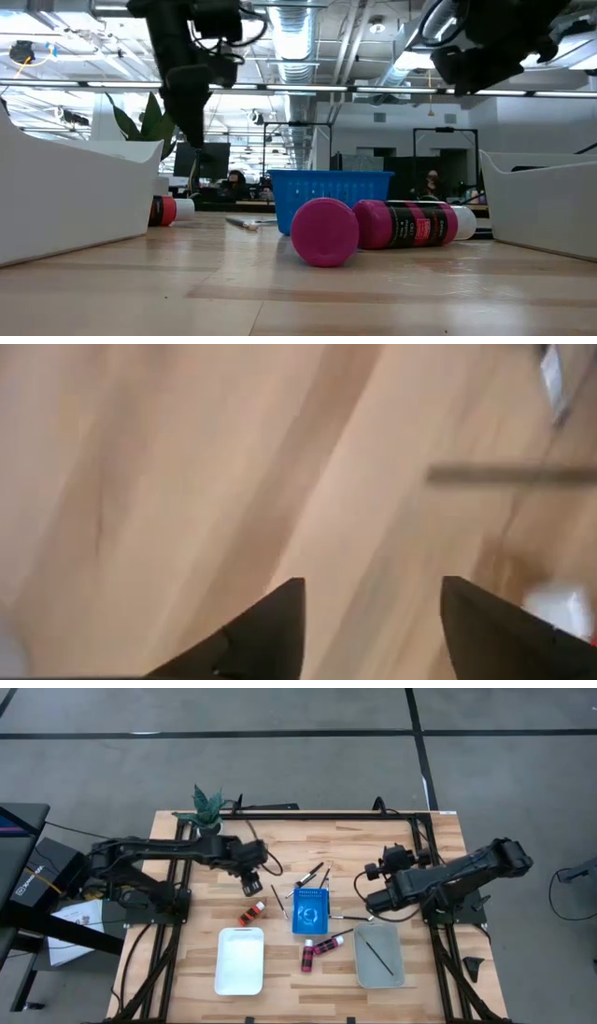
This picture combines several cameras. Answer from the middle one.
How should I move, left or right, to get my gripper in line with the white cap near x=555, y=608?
right

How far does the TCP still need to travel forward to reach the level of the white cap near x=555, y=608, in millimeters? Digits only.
75

